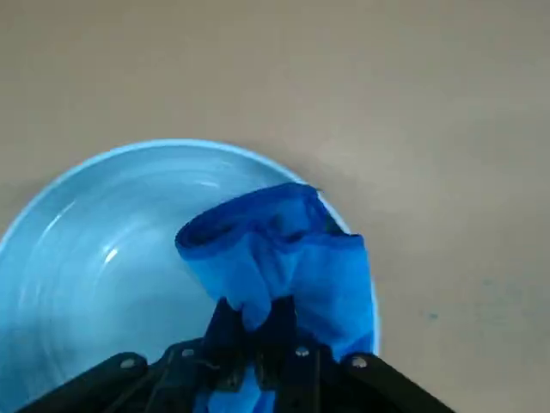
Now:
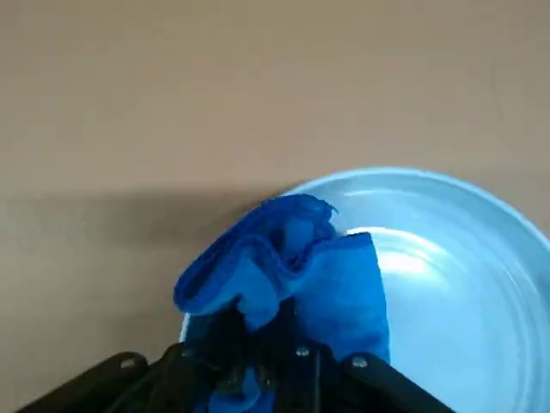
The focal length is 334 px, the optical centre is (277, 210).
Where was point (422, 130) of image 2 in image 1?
[221, 98]
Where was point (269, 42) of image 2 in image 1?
[57, 20]
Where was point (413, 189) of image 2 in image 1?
[198, 158]
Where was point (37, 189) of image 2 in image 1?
out of view
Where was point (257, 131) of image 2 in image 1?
[57, 113]
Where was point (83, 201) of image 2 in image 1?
out of view
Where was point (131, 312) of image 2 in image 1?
out of view
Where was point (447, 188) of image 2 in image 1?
[226, 154]
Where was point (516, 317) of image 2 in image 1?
hidden
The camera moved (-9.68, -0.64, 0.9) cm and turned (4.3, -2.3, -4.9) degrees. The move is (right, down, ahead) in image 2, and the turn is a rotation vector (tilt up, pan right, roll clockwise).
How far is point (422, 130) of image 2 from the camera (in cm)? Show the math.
Match in image 1: (221, 98)
Lens distortion: small
Corrected for the turn = (221, 98) rotated by (-4.3, 2.3, 4.9) degrees = (244, 122)
Shift in x = 244 - 422 = -178 px
Pixels from centre = 244 - 277 = -33 px
Depth = (focal length * move right - pixels from centre * move ahead) / shift = (334 * (-9.68) - (-33) * 0.9) / (-178) = (-3233.12 - (-29.7)) / (-178) = -3203.42 / (-178) = 18.0 cm
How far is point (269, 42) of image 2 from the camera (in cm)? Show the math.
Match in image 1: (57, 20)
Lens distortion: small
Corrected for the turn = (57, 20) rotated by (-4.3, 2.3, 4.9) degrees = (99, 40)
Shift in x = 99 - 269 = -170 px
Pixels from centre = 99 - 277 = -178 px
Depth = (focal length * move right - pixels from centre * move ahead) / shift = (334 * (-9.68) - (-178) * 0.9) / (-170) = (-3233.12 - (-160.2)) / (-170) = -3072.92 / (-170) = 18.1 cm
